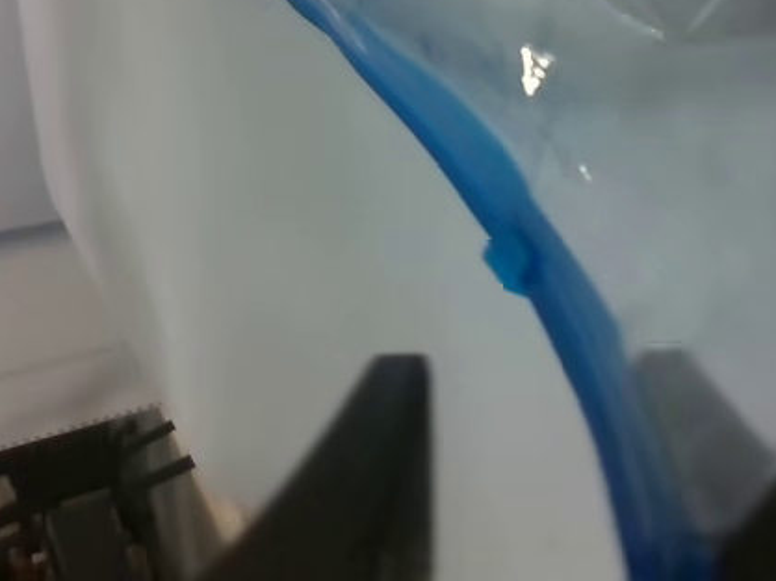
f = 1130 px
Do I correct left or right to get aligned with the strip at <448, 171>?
left
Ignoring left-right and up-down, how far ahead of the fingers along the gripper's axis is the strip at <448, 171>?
10.7 centimeters
